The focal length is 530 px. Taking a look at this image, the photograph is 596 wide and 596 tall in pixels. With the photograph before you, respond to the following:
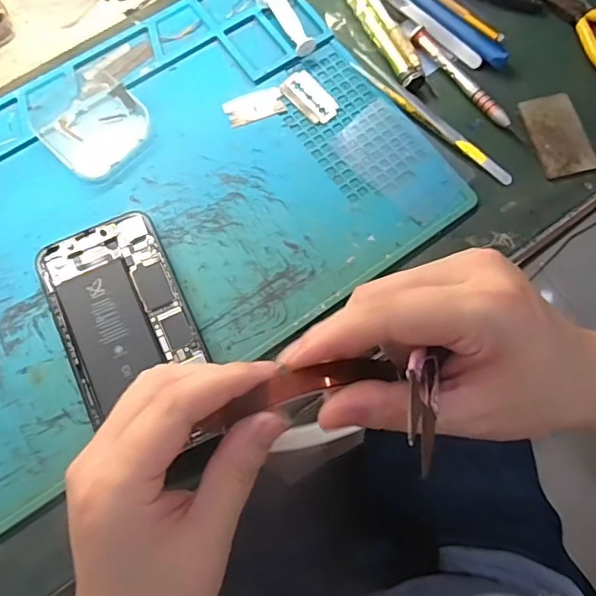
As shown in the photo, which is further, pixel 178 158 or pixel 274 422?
pixel 178 158

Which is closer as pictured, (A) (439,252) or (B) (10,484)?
(B) (10,484)

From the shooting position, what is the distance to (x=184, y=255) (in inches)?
13.19

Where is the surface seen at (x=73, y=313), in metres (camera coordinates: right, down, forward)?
(-0.134, 0.009, 0.317)

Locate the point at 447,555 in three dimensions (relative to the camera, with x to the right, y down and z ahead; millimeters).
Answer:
(137, 235, 486)

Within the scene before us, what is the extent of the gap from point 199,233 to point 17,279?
11.6 cm

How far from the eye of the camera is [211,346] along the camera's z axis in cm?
31.8

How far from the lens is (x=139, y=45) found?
377 mm

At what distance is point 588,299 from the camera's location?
130.4cm

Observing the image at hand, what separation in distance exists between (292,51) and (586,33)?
0.684 feet

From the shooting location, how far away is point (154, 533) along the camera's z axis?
0.658 feet

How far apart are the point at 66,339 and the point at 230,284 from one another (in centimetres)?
10.1

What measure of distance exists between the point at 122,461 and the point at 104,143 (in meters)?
0.24

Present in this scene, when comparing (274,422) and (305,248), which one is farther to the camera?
(305,248)

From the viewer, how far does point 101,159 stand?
13.83 inches

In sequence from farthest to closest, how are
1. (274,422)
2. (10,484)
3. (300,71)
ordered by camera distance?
(300,71), (10,484), (274,422)

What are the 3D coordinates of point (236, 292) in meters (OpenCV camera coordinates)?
(-0.038, -0.003, 0.328)

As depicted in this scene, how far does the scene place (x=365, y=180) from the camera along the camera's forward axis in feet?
1.15

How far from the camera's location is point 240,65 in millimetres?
372

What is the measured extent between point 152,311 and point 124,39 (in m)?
0.20

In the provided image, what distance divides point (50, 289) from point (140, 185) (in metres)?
0.09

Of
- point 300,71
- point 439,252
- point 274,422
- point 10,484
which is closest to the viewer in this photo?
point 274,422

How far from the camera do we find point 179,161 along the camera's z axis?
353mm
